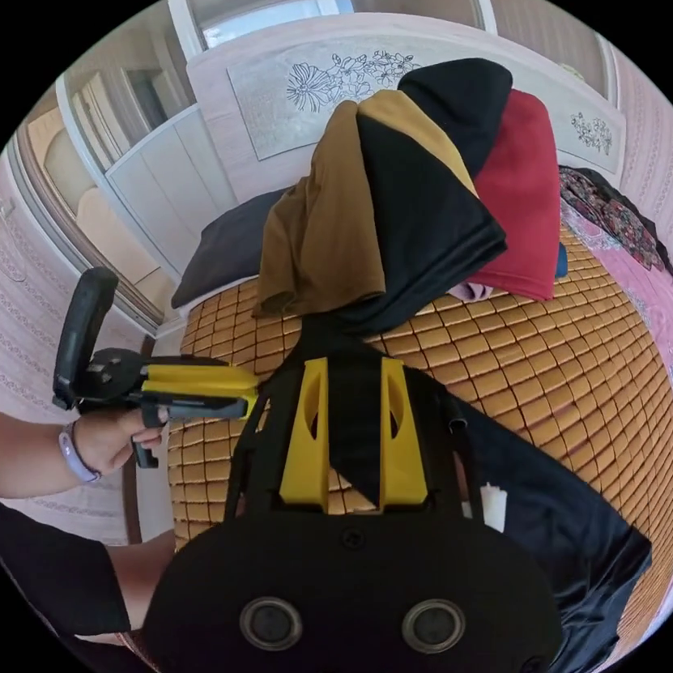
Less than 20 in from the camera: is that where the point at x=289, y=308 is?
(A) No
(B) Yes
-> (B) Yes
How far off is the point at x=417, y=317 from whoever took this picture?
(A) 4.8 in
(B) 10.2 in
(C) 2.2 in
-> (B) 10.2 in
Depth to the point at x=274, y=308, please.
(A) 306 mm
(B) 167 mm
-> (A) 306 mm
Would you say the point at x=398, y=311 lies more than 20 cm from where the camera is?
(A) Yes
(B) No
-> (A) Yes
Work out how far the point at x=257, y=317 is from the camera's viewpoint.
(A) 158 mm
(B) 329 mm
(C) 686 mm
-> (B) 329 mm
